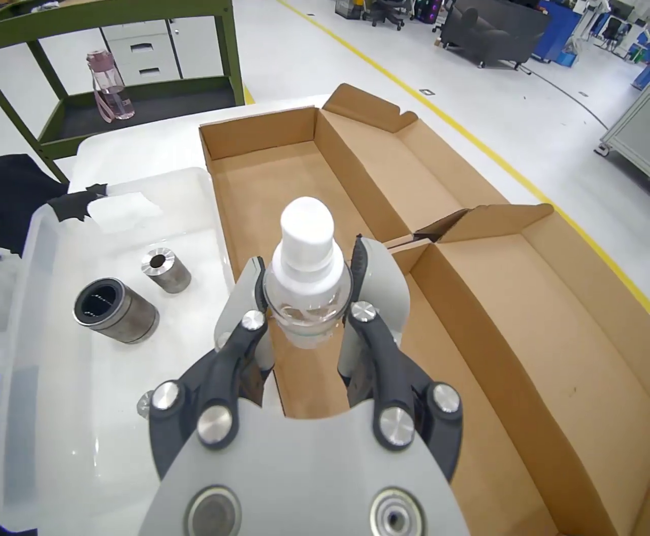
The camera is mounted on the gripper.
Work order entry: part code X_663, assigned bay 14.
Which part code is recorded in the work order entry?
X_663
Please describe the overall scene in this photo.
A robotic gripper holds a clear bottle with a white top above a work surface bearing cardboard boxes and a translucent plastic bin with metal cylindrical parts inside. In the background there is a green-framed cart with a pink bottle on it, along with a pale floor marked by a yellow line and various furnishings.
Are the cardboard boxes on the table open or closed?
They are open.
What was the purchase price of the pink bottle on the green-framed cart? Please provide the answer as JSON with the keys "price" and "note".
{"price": null, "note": "The purchase price cannot be determined from the photo."}
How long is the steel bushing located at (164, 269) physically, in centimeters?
6.1 cm
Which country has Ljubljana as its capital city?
Slovenia.
